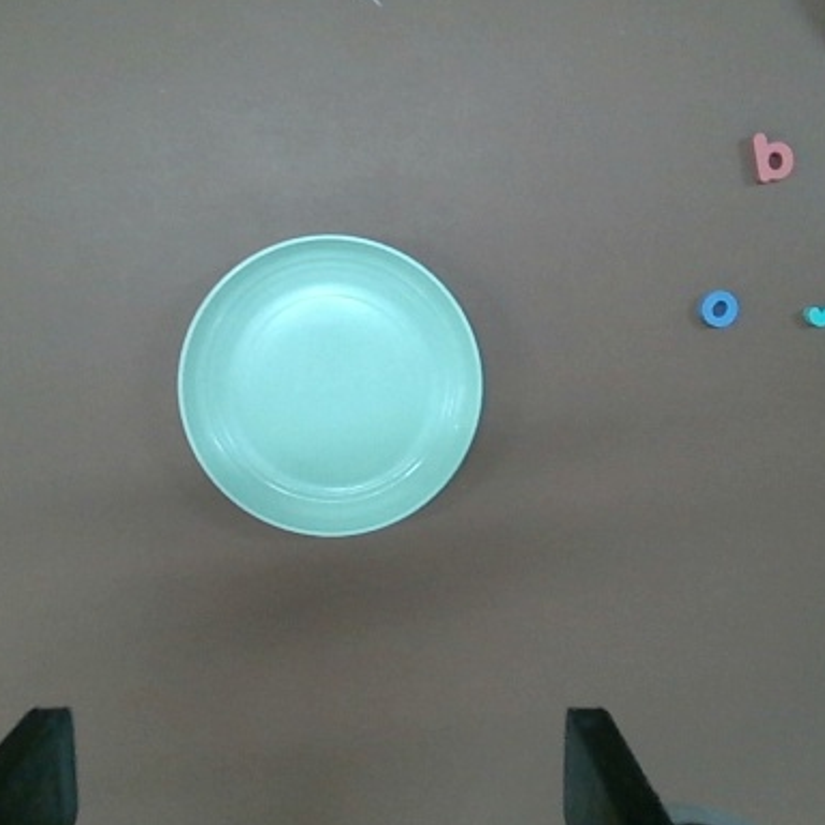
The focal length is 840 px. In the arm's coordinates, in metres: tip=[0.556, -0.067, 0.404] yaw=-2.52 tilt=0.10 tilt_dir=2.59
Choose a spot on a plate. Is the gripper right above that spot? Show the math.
Plate: pixel (331, 364)
Going straight down, the gripper lands at: (336, 398)
Offset right in the image ≈ -0.002 m
Offset up in the image ≈ 0.023 m
Image right, in the arm's axes = (cos(yaw), sin(yaw)) = (cos(-2.52), sin(-2.52)) = (-0.813, -0.582)
Image up, in the arm's axes = (-sin(yaw), cos(yaw)) = (0.582, -0.813)
Move = offset right · image right + offset up · image up = -0.002 · (-0.813, -0.582) + 0.023 · (0.582, -0.813) = (0.015, -0.018) m
Target = tip + move = (0.556, -0.067) + (0.015, -0.018) = (0.571, -0.085) m
Length of the move = √(0.015² + (-0.018)²) = 0.023 m
Lined up (within 0.02 m)? 0.023 ≥ 0.02, so no
